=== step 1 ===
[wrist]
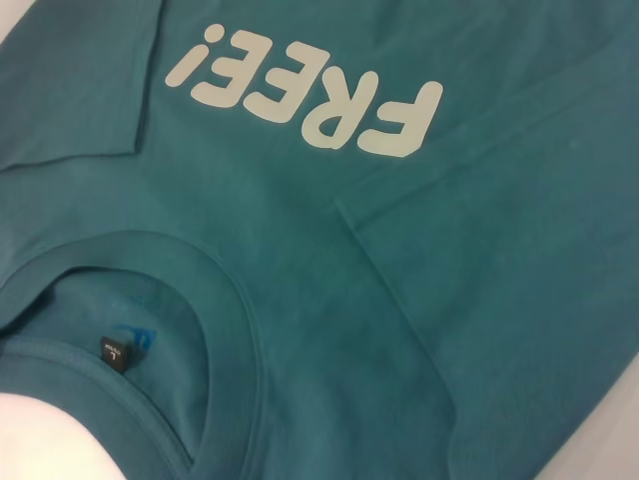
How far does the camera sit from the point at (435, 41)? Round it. 0.33 metres
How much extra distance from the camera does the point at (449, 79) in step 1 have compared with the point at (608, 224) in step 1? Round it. 0.05 metres
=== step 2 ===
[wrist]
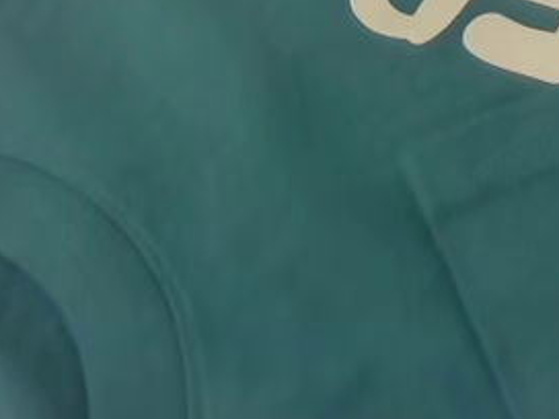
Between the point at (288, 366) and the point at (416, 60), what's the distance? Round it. 0.10 metres
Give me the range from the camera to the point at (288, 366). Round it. 0.33 metres
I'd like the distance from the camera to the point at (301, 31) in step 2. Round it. 0.37 metres
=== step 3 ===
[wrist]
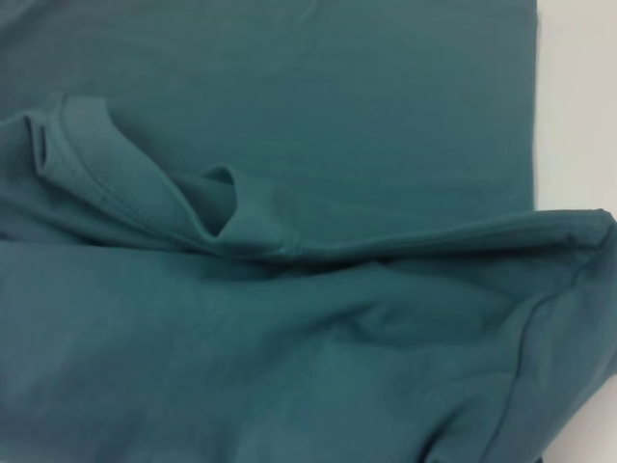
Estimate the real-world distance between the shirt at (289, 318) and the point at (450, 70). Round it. 0.24 metres
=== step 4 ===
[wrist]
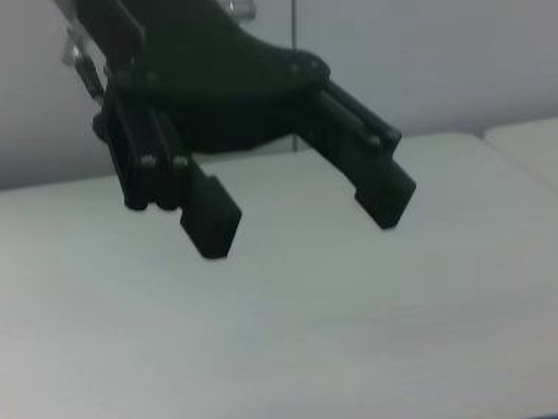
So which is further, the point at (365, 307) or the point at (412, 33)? the point at (412, 33)
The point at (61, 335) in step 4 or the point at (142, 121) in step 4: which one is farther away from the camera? the point at (61, 335) in step 4
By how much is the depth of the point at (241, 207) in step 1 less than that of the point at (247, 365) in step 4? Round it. 0.22 metres
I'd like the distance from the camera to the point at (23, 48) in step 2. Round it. 0.39 metres
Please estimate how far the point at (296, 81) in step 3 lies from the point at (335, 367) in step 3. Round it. 0.21 metres
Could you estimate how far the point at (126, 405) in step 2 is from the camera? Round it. 0.33 metres
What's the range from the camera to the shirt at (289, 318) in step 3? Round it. 0.25 metres
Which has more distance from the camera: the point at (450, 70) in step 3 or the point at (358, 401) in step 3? the point at (450, 70) in step 3
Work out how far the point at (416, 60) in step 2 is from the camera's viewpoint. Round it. 0.36 metres
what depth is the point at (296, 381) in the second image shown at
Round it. 0.32 metres
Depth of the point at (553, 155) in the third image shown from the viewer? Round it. 0.35 metres
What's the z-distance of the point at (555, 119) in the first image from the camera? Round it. 0.29 metres
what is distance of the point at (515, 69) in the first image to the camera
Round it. 0.31 metres
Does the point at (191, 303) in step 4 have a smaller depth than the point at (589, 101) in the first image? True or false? false
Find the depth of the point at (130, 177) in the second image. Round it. 0.36 metres
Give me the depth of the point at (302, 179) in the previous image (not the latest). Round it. 0.33 metres
